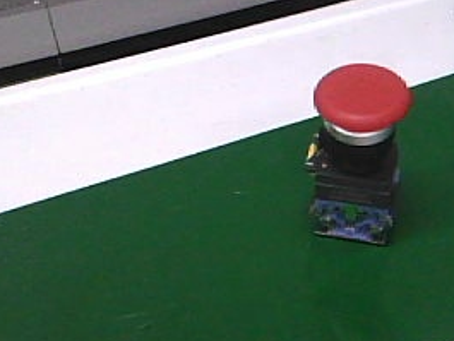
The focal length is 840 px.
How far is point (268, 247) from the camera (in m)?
0.374
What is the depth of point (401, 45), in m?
0.578
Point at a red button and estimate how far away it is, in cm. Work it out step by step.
Pixel: (360, 96)
Endpoints: (314, 98), (412, 98)
Size in pixels = 412 − 314 = 98 px
True size ≈ 3.6 cm
Distance = focal length × true size ÷ size in pixels = 840 × 3.6 ÷ 98 = 30.9 cm
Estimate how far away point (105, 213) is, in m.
0.391
